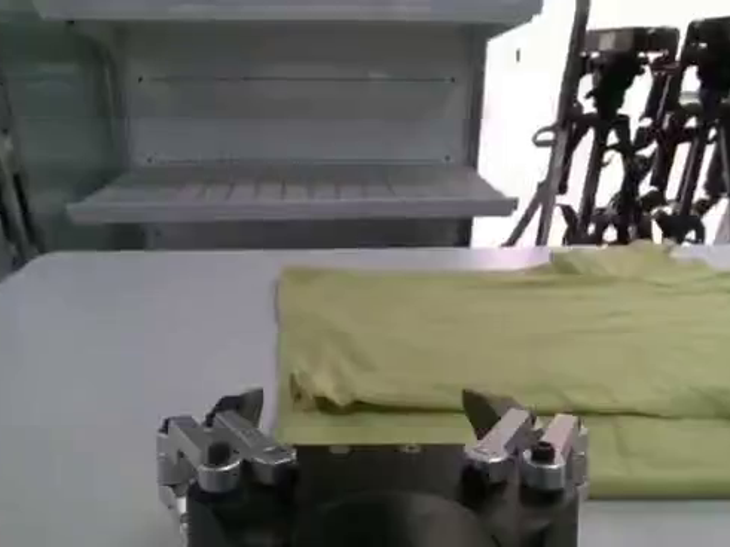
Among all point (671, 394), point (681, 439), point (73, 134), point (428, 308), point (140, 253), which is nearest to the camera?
point (681, 439)

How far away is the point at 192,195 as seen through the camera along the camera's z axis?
1021 mm

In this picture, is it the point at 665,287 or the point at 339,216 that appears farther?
the point at 339,216

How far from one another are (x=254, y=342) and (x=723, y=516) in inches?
11.61

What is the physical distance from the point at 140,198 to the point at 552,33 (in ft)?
3.668

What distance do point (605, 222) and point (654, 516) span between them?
1.004 metres

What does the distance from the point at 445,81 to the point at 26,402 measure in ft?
3.913

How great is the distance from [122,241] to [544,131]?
1134mm

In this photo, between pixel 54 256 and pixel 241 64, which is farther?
pixel 241 64

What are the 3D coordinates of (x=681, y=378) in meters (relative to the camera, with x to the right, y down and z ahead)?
(0.218, 0.072, 0.348)

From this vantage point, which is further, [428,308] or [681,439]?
[428,308]

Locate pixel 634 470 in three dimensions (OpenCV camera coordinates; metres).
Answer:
(0.143, 0.105, 0.268)

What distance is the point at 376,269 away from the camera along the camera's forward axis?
509 millimetres

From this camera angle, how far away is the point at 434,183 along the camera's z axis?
1.136m

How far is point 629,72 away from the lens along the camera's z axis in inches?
42.08

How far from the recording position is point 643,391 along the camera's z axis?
1.095ft

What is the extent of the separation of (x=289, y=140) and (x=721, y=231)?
115.9 centimetres

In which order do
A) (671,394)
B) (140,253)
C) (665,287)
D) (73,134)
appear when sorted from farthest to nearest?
1. (73,134)
2. (140,253)
3. (665,287)
4. (671,394)

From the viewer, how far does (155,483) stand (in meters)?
0.244

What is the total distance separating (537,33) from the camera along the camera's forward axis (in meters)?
1.310

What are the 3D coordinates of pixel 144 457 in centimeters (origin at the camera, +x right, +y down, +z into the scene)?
(-12.1, 10.1, 26.0)

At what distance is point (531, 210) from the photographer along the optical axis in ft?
4.460

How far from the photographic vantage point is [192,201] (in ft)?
3.218
